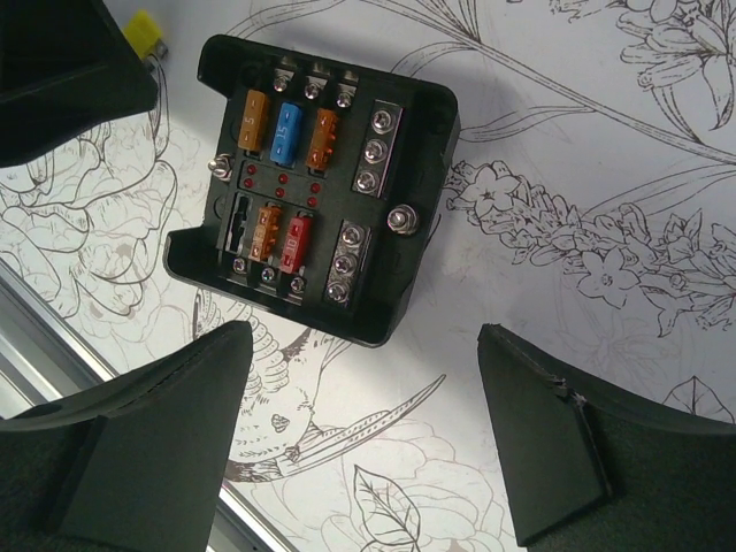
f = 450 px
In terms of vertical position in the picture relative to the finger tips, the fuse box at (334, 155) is further up.
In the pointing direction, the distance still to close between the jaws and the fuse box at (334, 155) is 4.8 cm.
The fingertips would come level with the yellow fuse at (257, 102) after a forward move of 5.7 cm.
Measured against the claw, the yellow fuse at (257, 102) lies left.
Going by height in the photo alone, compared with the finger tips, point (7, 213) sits higher.
